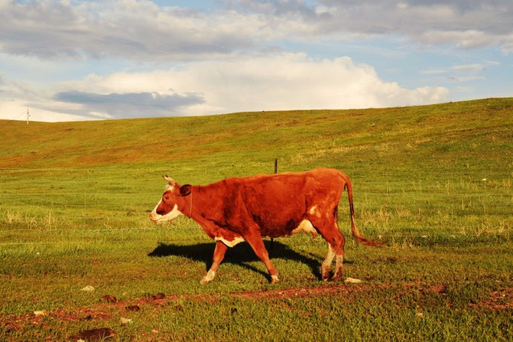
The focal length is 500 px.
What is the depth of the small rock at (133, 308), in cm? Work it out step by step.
Opposite edges: (125, 308), (140, 308)
True size ≈ 22.8 cm
Apparent size = 140 - 125 = 15 px
Depth = focal length × true size / apparent size = 500 × 22.8 / 15 = 760.0 cm
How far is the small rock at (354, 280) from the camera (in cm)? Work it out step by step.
Opposite edges: (344, 280), (362, 281)
True size ≈ 32.5 cm
Apparent size = √((362 - 344)² + (281 - 280)²) = 18 px
Depth = focal length × true size / apparent size = 500 × 32.5 / 18 = 902.8 cm
